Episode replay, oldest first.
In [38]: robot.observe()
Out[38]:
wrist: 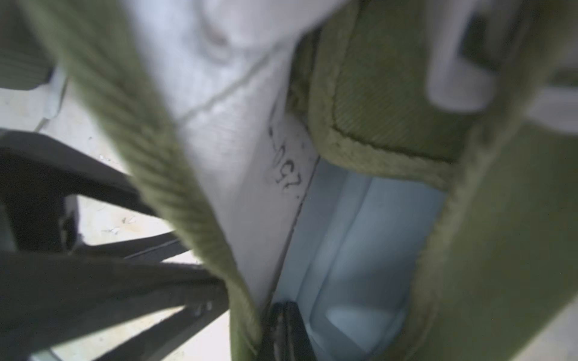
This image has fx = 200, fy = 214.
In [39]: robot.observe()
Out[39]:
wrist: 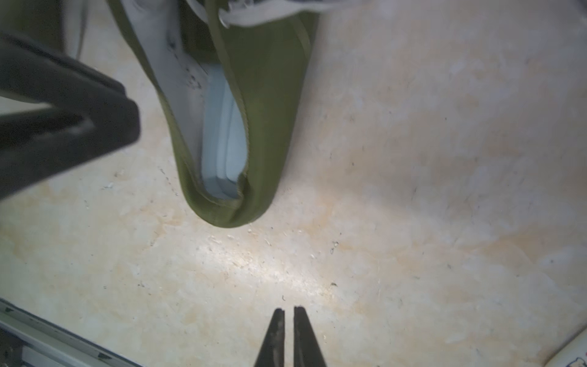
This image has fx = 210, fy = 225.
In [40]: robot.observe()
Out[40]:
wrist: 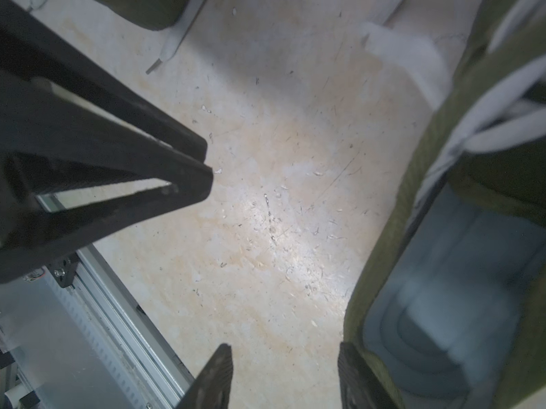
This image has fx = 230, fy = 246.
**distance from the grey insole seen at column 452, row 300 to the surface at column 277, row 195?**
4.9 inches

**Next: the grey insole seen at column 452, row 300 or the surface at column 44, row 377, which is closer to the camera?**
the grey insole seen at column 452, row 300

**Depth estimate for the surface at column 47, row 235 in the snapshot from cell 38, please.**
2.8 inches

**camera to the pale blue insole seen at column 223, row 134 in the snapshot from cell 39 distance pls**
6.6 inches

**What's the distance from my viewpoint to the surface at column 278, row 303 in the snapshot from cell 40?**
7.6 inches

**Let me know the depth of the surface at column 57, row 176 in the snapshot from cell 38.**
2.6 inches

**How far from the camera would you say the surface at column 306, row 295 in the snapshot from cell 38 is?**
4.1 inches

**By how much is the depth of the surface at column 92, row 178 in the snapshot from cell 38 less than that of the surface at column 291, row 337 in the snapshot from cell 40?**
4.8 inches

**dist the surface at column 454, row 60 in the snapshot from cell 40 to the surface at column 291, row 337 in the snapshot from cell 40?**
8.1 inches

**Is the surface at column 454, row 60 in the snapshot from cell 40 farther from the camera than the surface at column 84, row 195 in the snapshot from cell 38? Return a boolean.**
true

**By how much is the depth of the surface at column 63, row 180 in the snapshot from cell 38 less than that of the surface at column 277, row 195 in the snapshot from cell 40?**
4.3 inches

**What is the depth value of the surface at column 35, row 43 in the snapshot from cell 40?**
2.8 inches

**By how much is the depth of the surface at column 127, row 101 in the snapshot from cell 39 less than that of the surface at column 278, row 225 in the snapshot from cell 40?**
4.2 inches

